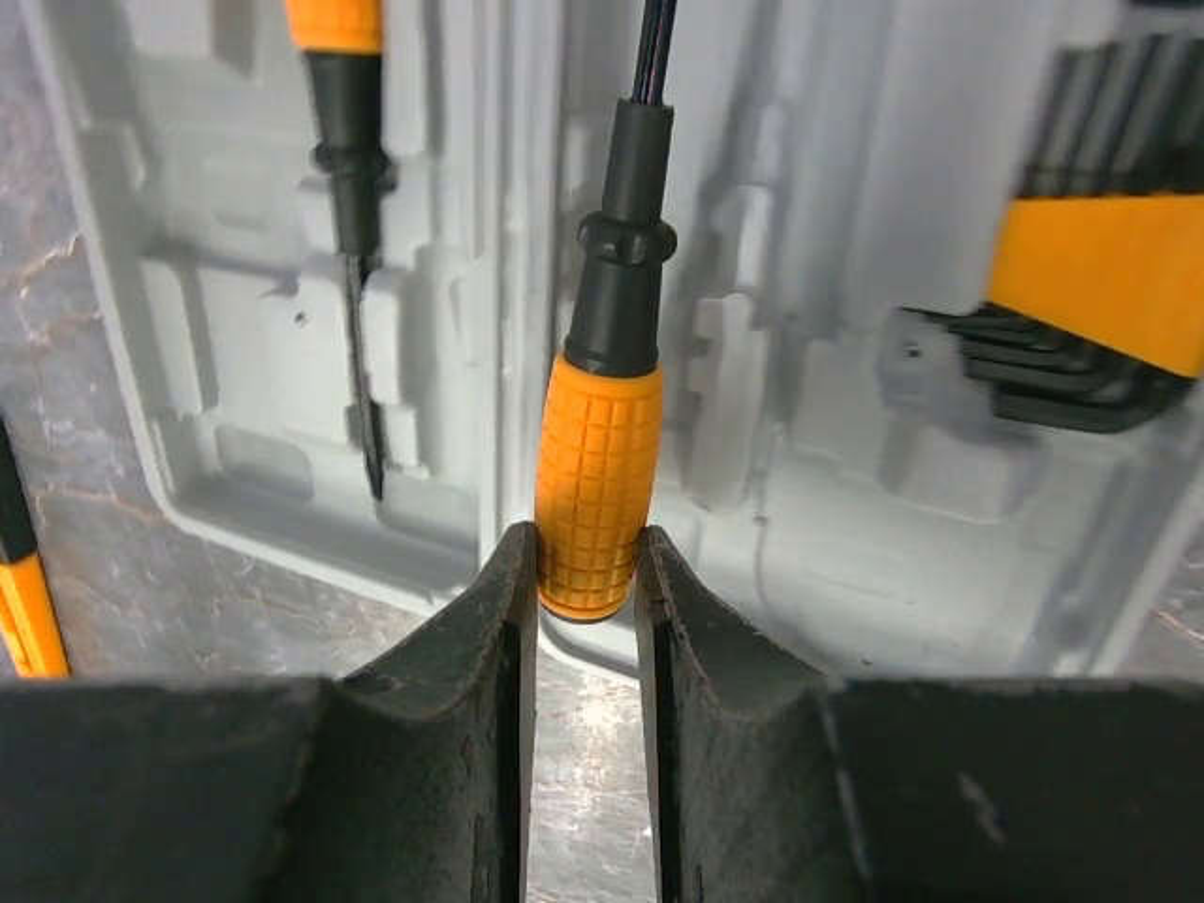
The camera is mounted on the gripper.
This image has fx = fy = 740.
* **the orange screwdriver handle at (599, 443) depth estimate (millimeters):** 127
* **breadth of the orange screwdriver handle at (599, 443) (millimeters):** 21
